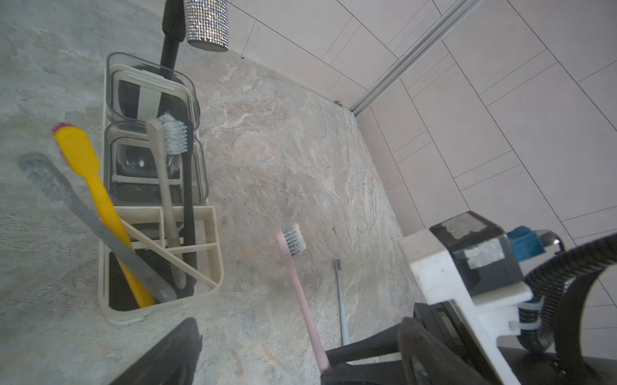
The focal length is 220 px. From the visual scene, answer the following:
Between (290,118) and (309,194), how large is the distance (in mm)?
193

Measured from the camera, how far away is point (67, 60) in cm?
27.6

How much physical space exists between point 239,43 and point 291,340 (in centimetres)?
58.4

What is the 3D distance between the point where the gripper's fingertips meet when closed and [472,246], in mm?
91

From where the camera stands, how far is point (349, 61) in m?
0.630

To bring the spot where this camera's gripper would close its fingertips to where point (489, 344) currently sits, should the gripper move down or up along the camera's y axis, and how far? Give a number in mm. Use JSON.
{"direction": "down", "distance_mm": 19}

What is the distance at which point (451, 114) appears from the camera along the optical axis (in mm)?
597

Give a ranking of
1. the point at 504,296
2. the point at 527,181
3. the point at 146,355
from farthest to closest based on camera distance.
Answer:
the point at 527,181 → the point at 504,296 → the point at 146,355

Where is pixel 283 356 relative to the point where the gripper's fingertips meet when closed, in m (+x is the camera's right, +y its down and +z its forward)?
(-0.022, 0.146, 0.198)

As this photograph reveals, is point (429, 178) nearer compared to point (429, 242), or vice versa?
point (429, 242)

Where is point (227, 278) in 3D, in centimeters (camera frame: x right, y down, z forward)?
(-9.7, 9.6, 28.9)

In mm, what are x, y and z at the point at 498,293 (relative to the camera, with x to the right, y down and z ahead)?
(101, 43, 109)

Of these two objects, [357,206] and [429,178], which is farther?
[429,178]

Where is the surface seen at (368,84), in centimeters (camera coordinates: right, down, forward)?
(23.0, -37.2, 72.5)

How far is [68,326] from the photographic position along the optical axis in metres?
0.191

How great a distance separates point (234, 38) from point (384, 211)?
562 millimetres

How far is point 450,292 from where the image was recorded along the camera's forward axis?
0.111 meters

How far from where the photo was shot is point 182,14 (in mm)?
228

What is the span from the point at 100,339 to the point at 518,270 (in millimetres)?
319

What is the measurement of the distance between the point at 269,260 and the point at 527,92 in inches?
26.24

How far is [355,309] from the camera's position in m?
0.404

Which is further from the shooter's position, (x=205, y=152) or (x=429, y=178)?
(x=429, y=178)

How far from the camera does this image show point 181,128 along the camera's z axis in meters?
0.139

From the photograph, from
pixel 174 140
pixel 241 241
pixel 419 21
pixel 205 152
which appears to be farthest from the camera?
pixel 419 21

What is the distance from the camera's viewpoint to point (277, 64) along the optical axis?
57.6cm

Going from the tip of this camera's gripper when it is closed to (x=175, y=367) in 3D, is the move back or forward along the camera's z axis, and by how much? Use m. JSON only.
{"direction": "back", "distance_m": 0.020}

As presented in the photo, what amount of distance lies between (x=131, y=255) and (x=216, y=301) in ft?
0.455
